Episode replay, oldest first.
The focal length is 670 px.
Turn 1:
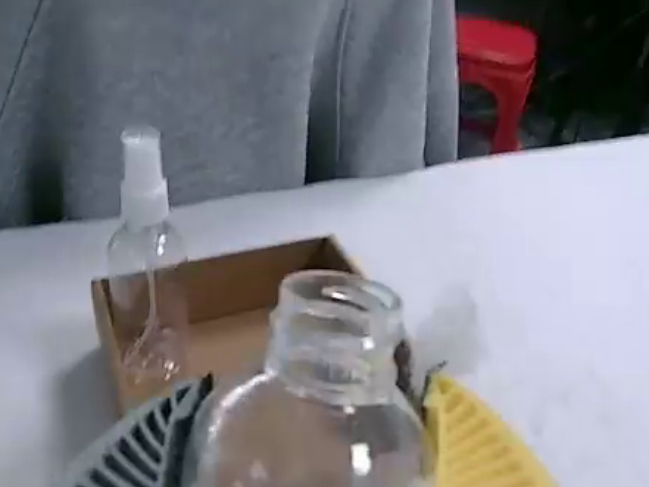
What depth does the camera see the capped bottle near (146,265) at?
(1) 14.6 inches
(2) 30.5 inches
(1)
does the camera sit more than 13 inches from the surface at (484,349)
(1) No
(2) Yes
(2)
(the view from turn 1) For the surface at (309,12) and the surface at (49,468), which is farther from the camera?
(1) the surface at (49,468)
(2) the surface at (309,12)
(2)
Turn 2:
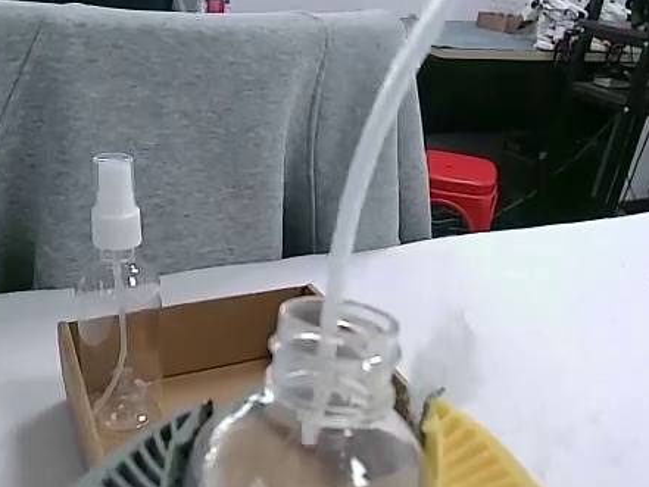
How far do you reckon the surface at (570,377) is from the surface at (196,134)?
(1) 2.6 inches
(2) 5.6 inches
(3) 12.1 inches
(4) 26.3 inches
(3)
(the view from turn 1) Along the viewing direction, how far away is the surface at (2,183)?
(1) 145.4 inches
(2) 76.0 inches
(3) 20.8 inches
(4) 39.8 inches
(3)
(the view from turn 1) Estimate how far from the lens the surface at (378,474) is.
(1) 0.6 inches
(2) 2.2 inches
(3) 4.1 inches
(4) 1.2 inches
(3)
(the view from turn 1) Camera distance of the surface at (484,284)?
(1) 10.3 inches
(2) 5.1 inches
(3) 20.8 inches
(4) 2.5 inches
(3)
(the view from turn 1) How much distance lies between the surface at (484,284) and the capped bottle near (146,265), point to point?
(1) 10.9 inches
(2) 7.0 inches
(1)
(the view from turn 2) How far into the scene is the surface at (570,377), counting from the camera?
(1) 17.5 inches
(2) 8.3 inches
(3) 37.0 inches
(1)
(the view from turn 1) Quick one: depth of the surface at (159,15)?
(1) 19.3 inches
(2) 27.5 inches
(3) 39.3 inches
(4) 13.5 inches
(1)
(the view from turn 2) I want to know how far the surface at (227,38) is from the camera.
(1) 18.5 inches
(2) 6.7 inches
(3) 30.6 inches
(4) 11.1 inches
(1)
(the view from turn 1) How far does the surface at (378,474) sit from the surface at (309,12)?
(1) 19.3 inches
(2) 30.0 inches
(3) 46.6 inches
(1)
